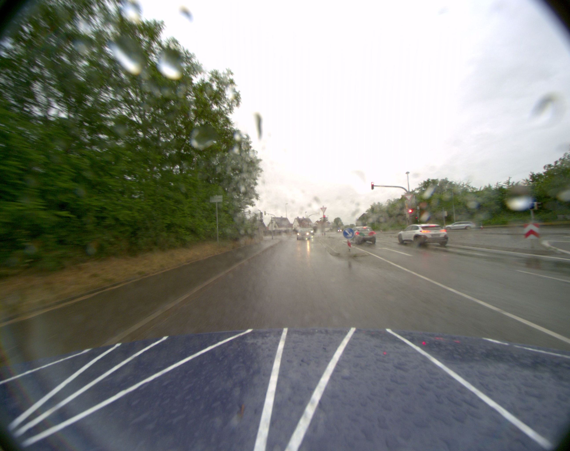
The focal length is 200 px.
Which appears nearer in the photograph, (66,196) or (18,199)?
(18,199)

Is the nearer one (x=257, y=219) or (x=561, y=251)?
(x=561, y=251)

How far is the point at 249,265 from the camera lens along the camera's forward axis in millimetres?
8885

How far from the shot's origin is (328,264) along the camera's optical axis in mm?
8830

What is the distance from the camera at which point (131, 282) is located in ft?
19.2

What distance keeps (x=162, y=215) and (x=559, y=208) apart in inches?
2288

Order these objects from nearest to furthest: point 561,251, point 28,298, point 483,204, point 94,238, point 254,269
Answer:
point 28,298 < point 94,238 < point 254,269 < point 561,251 < point 483,204

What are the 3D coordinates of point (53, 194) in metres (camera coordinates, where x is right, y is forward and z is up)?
(-5.65, 4.85, 0.81)

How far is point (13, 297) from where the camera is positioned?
3846 millimetres

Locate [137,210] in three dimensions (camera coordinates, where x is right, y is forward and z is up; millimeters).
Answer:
(-5157, 6958, 602)

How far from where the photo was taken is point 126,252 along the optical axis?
6504 millimetres

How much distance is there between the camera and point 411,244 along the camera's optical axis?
16.0 meters

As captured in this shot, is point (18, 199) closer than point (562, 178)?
Yes

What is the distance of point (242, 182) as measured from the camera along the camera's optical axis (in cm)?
1761

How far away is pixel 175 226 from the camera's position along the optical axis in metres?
9.24

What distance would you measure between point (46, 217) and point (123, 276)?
7.55 feet

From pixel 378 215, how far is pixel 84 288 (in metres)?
66.7

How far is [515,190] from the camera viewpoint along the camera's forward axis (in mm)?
39015

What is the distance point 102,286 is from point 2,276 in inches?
61.7

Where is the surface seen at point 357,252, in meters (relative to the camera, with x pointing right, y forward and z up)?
(4.11, 11.59, -1.43)

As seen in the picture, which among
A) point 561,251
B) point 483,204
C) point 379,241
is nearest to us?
point 561,251

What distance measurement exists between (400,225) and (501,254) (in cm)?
4571

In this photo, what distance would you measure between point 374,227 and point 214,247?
59.3 m
